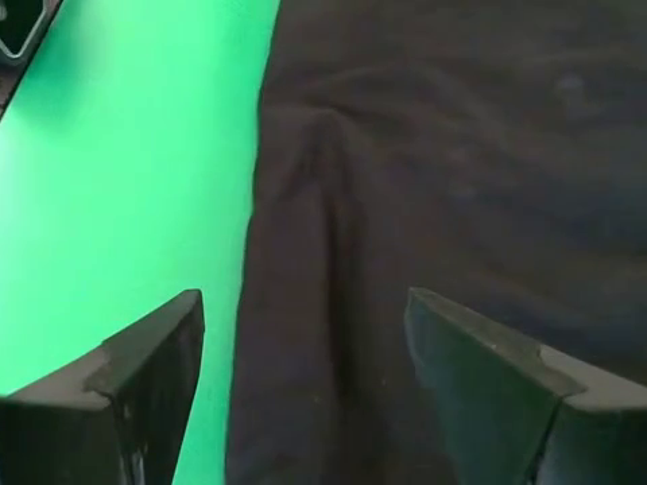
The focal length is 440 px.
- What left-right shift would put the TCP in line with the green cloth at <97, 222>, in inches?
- 3.3in left
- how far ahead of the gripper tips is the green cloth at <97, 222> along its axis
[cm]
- ~8.9cm
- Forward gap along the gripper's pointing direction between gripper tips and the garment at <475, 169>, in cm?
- ~7.7cm
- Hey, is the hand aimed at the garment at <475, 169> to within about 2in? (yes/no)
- no
